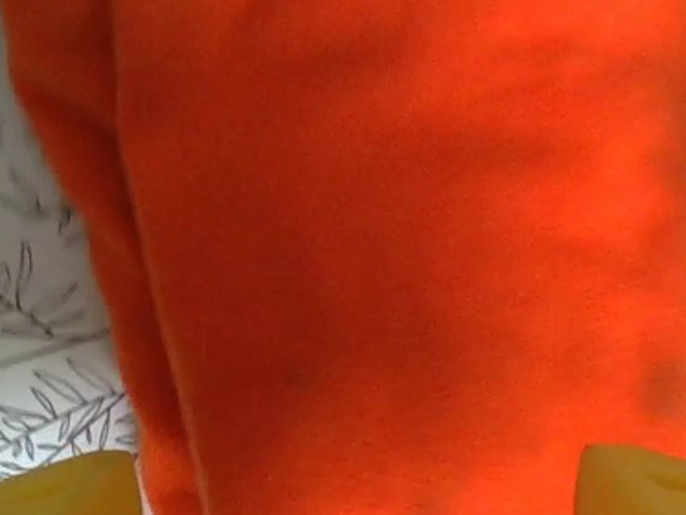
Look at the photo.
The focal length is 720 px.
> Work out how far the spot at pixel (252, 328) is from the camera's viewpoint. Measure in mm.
Approx. 120 millimetres.
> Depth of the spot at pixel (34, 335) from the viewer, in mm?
Approx. 122 millimetres.
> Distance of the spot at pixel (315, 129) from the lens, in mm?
Approx. 125 millimetres.
